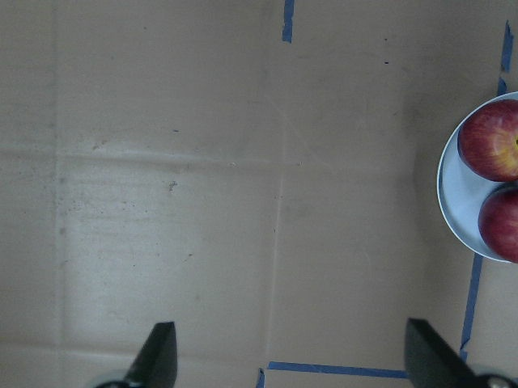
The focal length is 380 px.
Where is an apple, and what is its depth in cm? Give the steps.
Location: (488, 135)
Endpoints: (487, 104), (487, 179)
Span in pixels = 179 - 104 = 75 px
Real span ≈ 7.2 cm
Depth = focal length · real span / span in pixels = 380 · 7.2 / 75 = 36.5 cm
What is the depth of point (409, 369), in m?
0.142
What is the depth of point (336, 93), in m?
0.407
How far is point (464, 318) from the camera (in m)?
0.440
